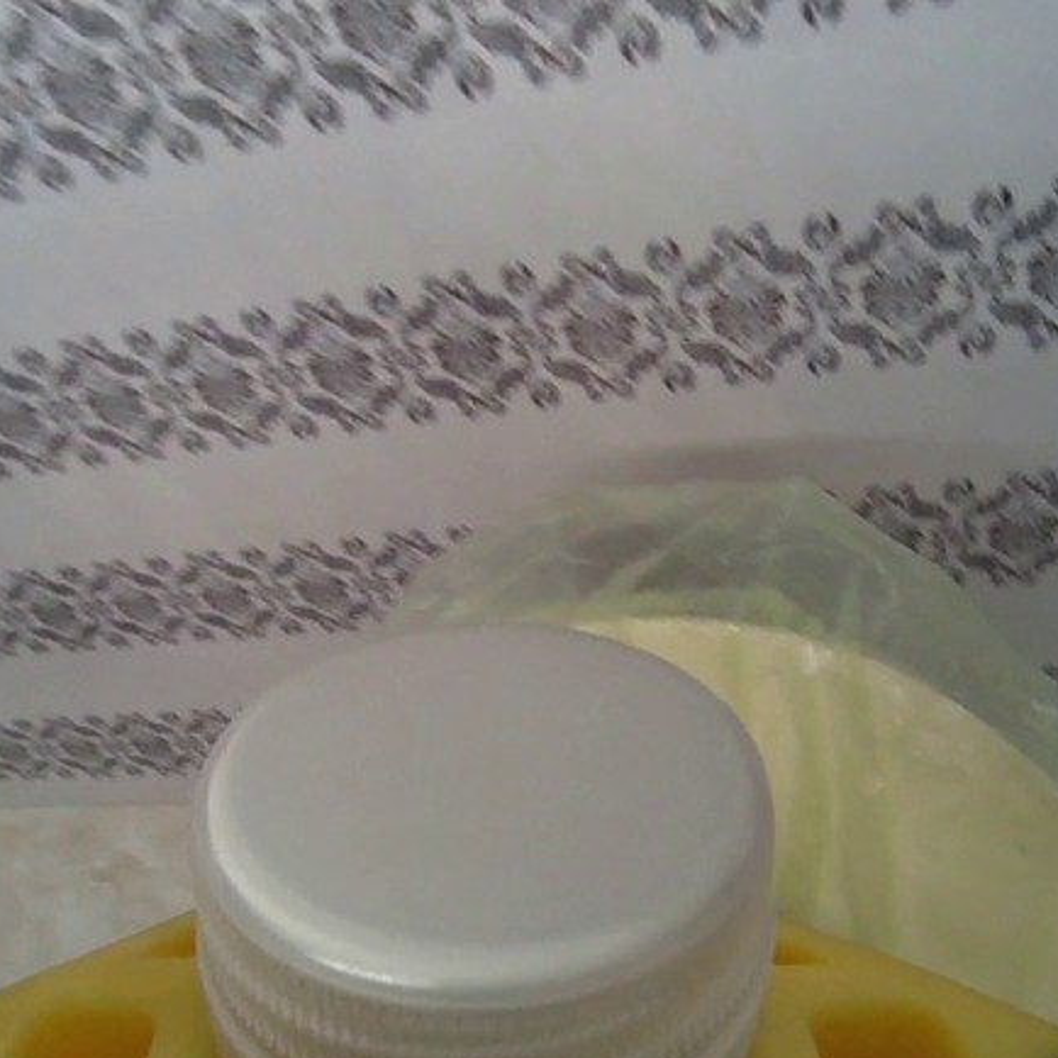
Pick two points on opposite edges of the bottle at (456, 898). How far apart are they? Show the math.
True size ~ 3.8 cm
Edges: (198, 898), (771, 898)
Size in the image = 771 - 198 = 573 px
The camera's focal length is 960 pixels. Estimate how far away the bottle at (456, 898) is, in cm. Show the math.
Distance from the camera = focal length * true size / size in the image = 960 * 3.8 / 573 = 6.4 cm
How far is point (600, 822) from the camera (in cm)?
6.4
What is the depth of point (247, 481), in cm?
49.2
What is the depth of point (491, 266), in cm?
39.3
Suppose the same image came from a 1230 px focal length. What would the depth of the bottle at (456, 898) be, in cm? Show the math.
Distance from the camera = focal length * true size / size in the image = 1230 * 3.8 / 573 = 8.2 cm
